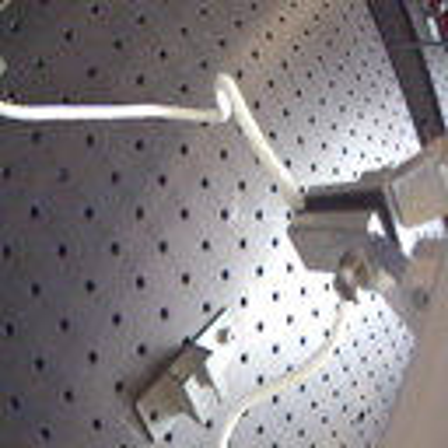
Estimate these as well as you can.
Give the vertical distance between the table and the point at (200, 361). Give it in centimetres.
2.0 cm.

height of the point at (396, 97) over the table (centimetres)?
0.0 cm.

